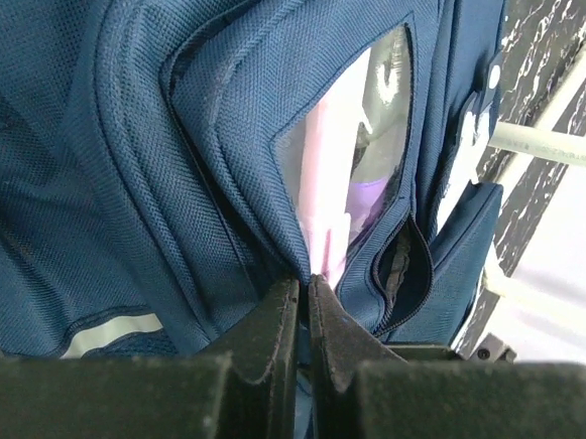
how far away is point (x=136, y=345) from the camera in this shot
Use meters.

0.182 metres.

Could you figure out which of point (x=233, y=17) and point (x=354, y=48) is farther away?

Point (x=354, y=48).

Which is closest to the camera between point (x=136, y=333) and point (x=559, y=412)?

Point (x=559, y=412).

